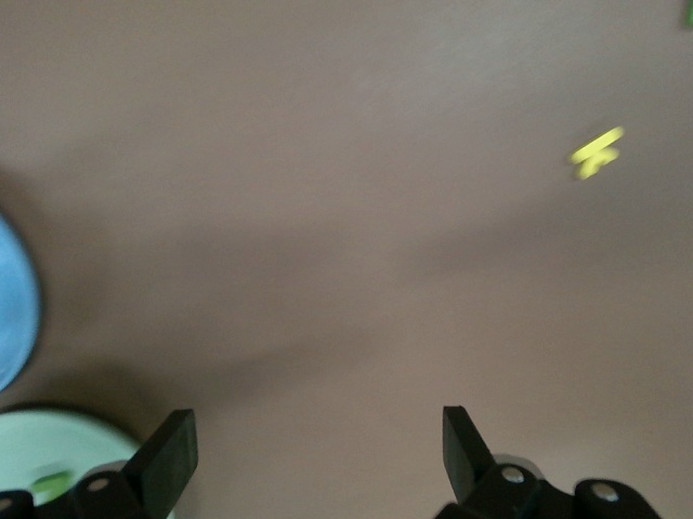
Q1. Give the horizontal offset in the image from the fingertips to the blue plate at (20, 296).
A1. 23.6 cm to the left, more or less.

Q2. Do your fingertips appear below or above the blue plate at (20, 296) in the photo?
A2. The fingertips appear below the blue plate at (20, 296) in the photo.

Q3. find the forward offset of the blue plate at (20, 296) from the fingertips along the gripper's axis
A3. 15.5 cm more.

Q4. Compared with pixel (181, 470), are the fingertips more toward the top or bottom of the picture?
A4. The fingertips are nearer the top of the picture than pixel (181, 470).

